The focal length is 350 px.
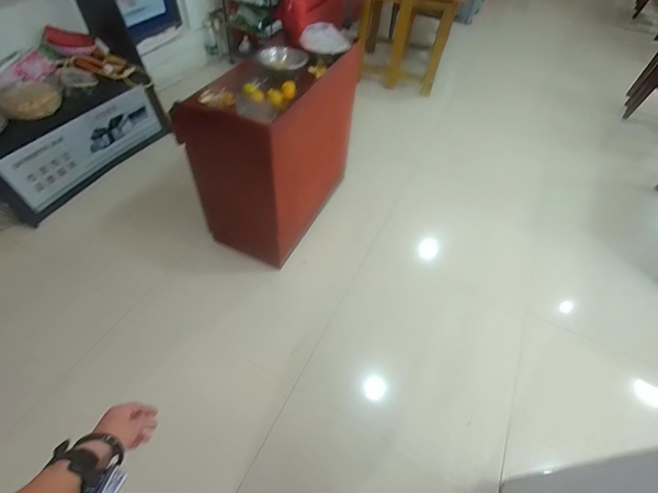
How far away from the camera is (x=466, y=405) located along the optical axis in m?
1.435

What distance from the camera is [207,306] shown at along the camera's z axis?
177.0 centimetres

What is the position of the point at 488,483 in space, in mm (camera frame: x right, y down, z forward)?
(581, 867, 1272)

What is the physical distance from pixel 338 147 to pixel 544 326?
134.2 cm

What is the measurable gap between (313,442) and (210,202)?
117.7 cm

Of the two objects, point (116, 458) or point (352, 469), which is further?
point (352, 469)

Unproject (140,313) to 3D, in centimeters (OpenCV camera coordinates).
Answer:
(-93.9, 33.2, 171.8)

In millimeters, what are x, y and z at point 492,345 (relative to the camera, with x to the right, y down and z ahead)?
(761, 461, 1618)

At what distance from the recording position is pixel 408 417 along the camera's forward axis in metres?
1.409

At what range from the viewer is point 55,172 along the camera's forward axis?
81.83 inches

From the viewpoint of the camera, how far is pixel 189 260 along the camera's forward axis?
1988mm

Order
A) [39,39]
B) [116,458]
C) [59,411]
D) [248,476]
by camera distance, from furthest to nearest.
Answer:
1. [39,39]
2. [59,411]
3. [248,476]
4. [116,458]

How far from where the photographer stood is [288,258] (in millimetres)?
1853

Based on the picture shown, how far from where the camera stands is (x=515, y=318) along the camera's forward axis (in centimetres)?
168.8

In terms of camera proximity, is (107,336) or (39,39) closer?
(107,336)

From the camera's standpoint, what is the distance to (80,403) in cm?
151.2

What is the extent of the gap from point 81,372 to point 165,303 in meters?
0.446

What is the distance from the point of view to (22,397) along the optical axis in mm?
1469

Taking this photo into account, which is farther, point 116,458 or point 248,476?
point 248,476

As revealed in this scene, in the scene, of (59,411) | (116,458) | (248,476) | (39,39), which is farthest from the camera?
(39,39)

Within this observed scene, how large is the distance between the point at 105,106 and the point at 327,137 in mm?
1564

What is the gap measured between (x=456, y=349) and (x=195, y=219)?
1646 millimetres

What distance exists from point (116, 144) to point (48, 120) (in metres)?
0.377
